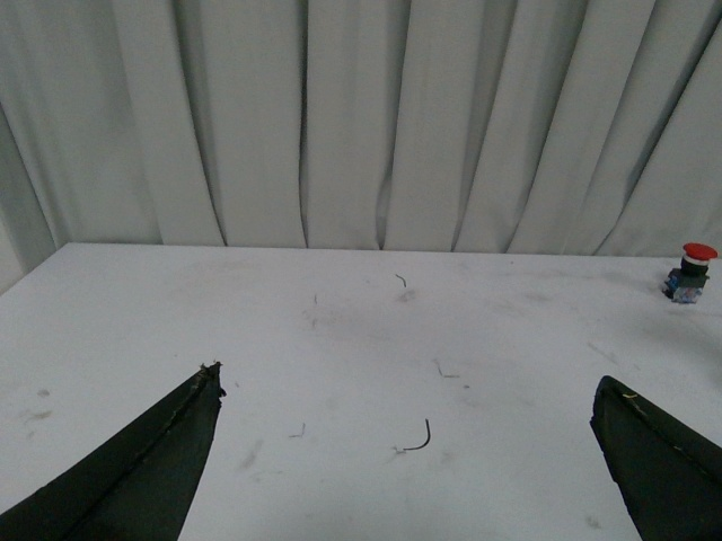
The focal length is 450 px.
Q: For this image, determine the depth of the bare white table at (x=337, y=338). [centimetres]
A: 51.4
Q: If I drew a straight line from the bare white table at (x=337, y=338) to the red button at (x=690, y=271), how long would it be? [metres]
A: 0.466
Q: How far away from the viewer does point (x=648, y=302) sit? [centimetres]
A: 59.7
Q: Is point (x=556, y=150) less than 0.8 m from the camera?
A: yes
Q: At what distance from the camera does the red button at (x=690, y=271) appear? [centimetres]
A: 57.9
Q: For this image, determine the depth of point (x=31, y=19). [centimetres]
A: 50.4
